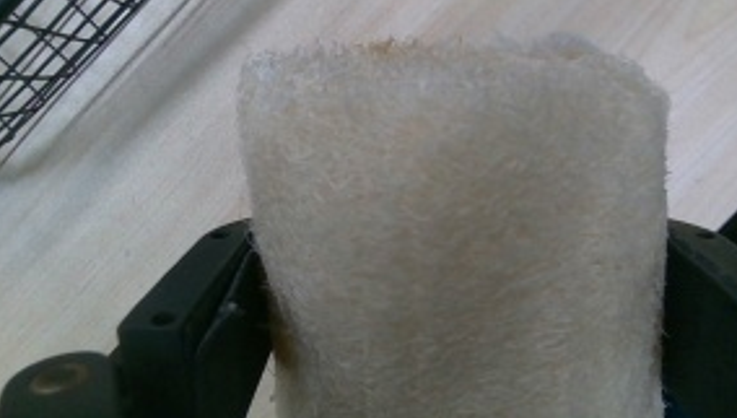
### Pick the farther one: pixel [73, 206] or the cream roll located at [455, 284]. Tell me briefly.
Pixel [73, 206], it's more distant.

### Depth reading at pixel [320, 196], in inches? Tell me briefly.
Somewhere near 2.8 inches.

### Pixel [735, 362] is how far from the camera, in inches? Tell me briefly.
2.7 inches or so.

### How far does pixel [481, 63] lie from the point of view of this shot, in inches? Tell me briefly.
Depth: 2.6 inches.

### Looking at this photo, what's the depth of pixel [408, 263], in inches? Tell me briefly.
Its depth is about 2.7 inches.

